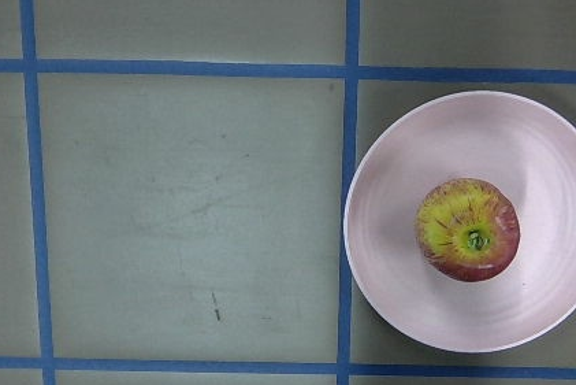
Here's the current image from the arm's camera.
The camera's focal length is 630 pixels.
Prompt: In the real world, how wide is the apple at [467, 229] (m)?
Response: 0.071

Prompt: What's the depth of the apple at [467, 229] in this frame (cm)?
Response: 42.5

